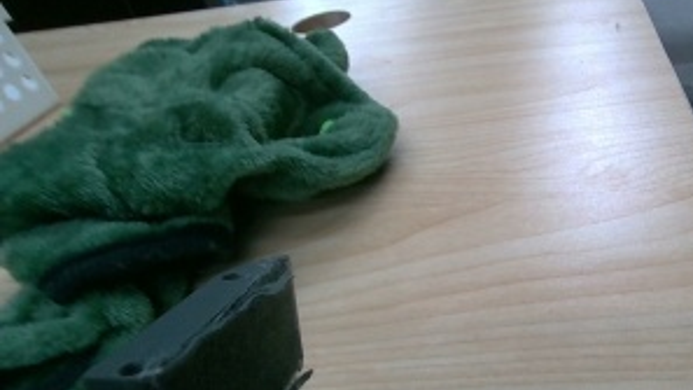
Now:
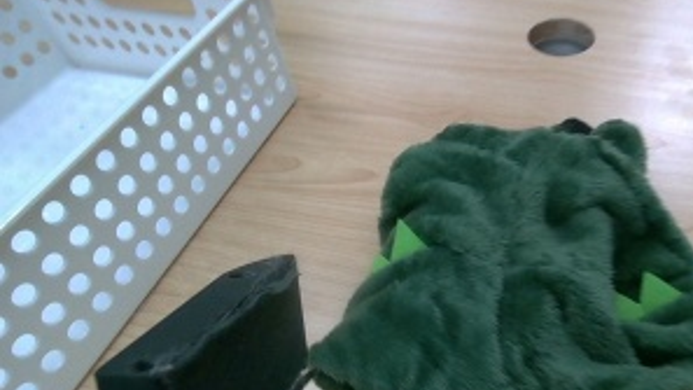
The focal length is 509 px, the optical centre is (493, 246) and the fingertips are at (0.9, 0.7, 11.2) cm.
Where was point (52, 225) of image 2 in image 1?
out of view
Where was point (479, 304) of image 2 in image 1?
[105, 132]
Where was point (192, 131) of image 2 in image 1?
out of view
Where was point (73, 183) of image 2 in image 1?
out of view
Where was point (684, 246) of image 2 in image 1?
[359, 96]
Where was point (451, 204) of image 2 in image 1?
[112, 84]
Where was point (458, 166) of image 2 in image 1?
[132, 64]
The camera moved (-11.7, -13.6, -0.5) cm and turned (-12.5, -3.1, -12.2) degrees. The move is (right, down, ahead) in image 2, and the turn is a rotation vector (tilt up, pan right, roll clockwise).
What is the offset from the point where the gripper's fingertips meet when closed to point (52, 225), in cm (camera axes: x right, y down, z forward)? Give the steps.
Match in image 1: out of view, so can't triangulate
Depth by eye ≈ 19.6 cm
Right of the camera ≈ -17.2 cm
Down from the camera ≈ -0.8 cm
From the fingertips = (right, down, depth) - fingertips = (-17.2, -0.8, 19.6) - (0.9, 0.7, 11.2) = (-18.1, -1.5, 8.4) cm
Is that point where the fingertips would close? no
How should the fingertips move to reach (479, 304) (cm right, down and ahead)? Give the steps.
Match in image 1: (105, 132)
Lens distortion: small
Corrected for the turn = (105, 132) rotated by (12.5, 3.1, 12.2) degrees = (159, -69)
Shift in y = -69 - 304 = -373 px
Pixels from centre = -69 - 246 = -315 px
Depth = (focal length · move down - pixels from centre · move ahead) / shift = (509 · (-13.6) - (-315) · (-0.5)) / (-373) = (-6922.4 - 157.5) / (-373) = -7079.9 / (-373) = 19.0 cm
Right of the camera = (x - centre x) · depth / focal length = (479 - 493) · 19.0 / 509 = -0.5 cm
Down from the camera = (y - centre y) · depth / focal length = (304 - 246) · 19.0 / 509 = 2.2 cm
From the fingertips = (right, down, depth) - fingertips = (-0.5, 2.2, 19.0) - (0.9, 0.7, 11.2) = (-1.4, 1.5, 7.8) cm
Is that point where the fingertips would close? no
